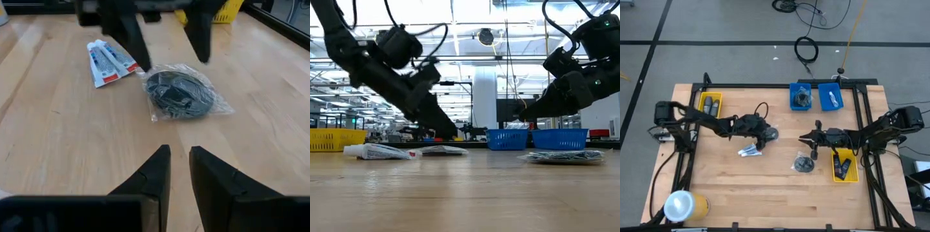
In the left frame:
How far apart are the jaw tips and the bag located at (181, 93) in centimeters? roughly 15 cm
